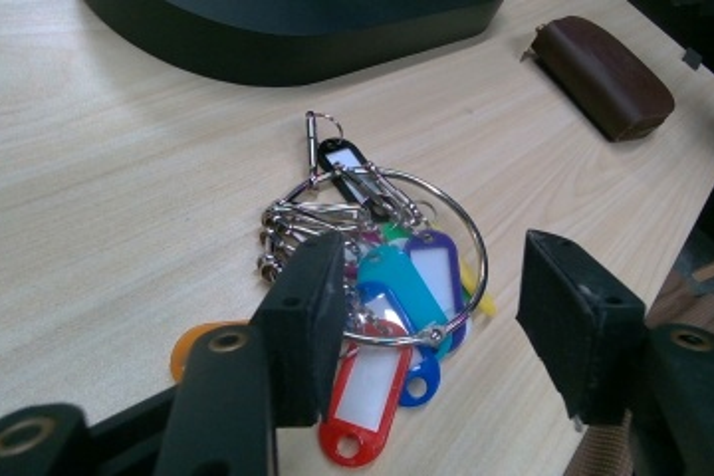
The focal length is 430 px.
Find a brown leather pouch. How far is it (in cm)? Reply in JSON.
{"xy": [609, 84], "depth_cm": 29.7}
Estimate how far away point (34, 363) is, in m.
0.119
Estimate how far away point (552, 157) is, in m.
0.268
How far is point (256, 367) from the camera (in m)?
0.063
